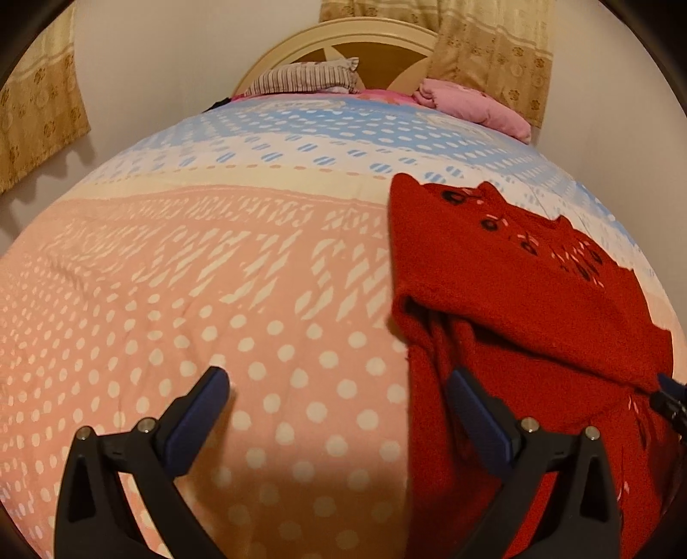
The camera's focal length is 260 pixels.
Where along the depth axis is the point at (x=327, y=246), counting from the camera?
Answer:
7.6 inches
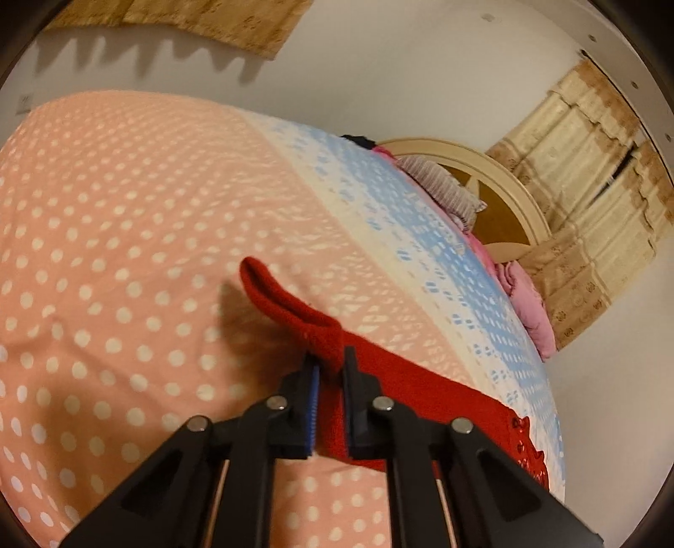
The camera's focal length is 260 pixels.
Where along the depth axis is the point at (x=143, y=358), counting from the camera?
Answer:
4.3 inches
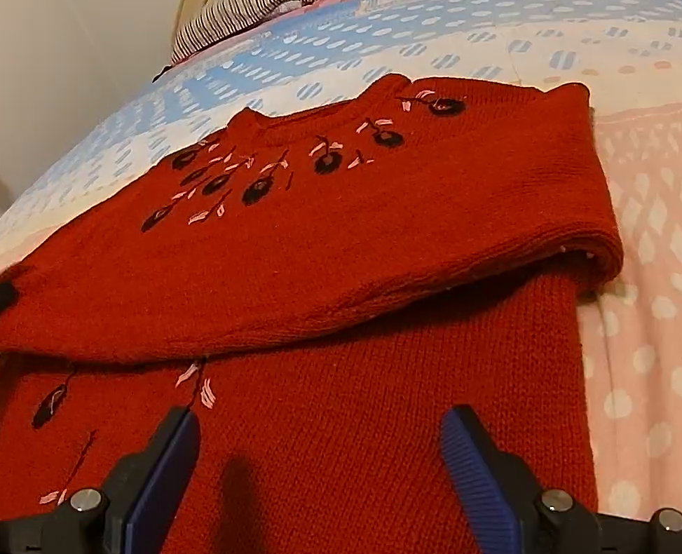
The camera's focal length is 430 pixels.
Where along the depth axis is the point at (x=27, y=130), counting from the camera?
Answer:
60.8 inches
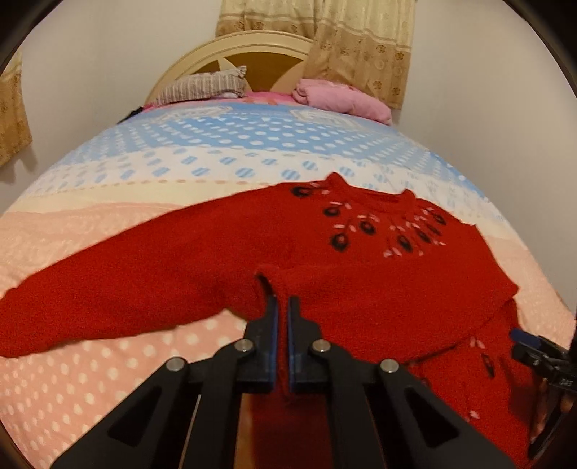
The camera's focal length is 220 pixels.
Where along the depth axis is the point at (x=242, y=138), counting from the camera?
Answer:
18.8 inches
